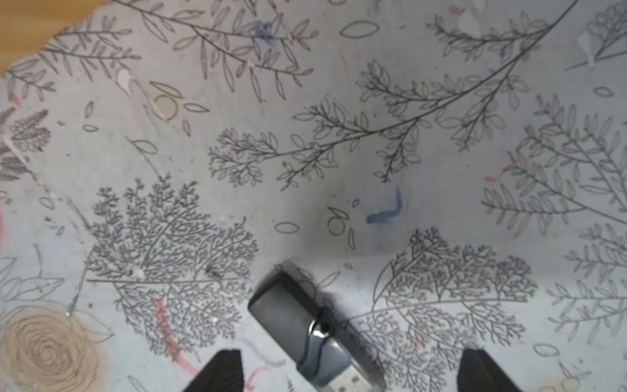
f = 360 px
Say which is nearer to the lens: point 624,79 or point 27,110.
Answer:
point 624,79
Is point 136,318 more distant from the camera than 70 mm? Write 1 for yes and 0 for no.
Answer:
1
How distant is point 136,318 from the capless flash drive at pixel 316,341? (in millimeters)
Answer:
66 mm
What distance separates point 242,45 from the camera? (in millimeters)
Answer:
108 mm
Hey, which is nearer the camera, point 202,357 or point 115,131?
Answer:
point 115,131
